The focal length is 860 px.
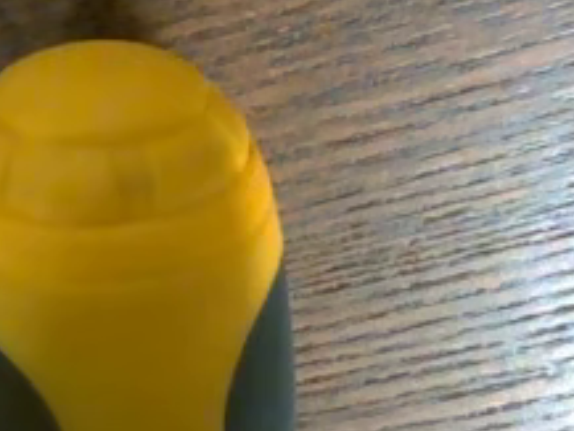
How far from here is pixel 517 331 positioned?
9.2 cm

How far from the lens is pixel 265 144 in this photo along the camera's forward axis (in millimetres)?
80

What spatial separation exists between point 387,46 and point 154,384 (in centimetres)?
3.6

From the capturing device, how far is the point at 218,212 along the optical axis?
6.3 centimetres

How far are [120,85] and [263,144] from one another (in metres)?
0.020

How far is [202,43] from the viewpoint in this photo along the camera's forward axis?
2.96 inches

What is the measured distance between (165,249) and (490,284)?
0.041 meters

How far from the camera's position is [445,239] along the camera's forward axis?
0.086m

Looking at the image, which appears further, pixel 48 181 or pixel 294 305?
pixel 294 305

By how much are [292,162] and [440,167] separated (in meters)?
0.014

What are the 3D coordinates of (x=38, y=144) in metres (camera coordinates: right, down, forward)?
(-0.018, -0.005, 0.060)

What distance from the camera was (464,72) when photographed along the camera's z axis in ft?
0.257

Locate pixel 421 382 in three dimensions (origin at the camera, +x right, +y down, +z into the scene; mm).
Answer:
(14, 18, 94)

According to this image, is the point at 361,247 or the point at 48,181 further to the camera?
the point at 361,247

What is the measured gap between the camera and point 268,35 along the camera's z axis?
0.248 feet

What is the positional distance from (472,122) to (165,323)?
0.117ft

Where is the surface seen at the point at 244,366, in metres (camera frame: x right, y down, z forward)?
(-0.003, 0.011, 0.065)

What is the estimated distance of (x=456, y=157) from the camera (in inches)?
3.23

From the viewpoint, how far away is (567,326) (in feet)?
0.301

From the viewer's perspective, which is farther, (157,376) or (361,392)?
(361,392)
